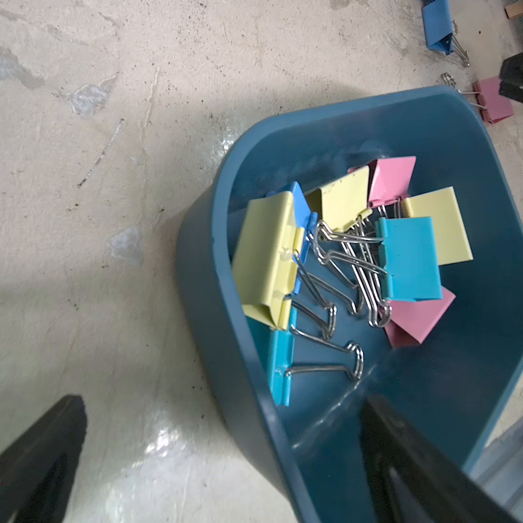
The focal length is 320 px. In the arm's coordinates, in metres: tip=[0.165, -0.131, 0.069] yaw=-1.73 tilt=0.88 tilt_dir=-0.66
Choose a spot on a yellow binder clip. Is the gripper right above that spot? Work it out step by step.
Yellow binder clip: at (264, 268)
Going straight down, the gripper lands at: (169, 384)
Offset right in the picture ~ 0.025 m
Offset up in the picture ~ 0.046 m
Picture right, in the arm's axes = (cos(yaw), sin(yaw)) = (cos(-1.73), sin(-1.73)) = (-0.159, -0.987)
Picture up, in the arm's axes = (-sin(yaw), cos(yaw)) = (0.987, -0.159)
Move = offset right * picture right + offset up * picture up = 0.025 * (-0.159, -0.987) + 0.046 * (0.987, -0.159) = (0.041, -0.032) m
Goal = tip + move = (0.165, -0.131) + (0.041, -0.032) = (0.206, -0.163) m
Length of the move = sqrt(0.041**2 + (-0.032)**2) = 0.052 m
Lined up (within 0.02 m)? 0.052 >= 0.02, so no
